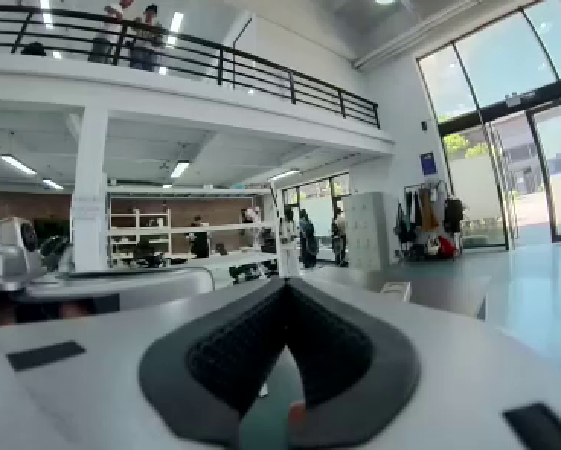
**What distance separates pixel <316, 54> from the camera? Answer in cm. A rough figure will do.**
About 299 cm

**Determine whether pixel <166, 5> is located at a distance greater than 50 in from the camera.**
Yes

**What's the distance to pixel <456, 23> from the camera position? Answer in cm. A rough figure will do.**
About 203 cm

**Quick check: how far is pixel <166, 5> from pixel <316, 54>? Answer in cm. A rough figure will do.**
About 287 cm

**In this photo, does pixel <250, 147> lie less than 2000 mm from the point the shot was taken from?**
No

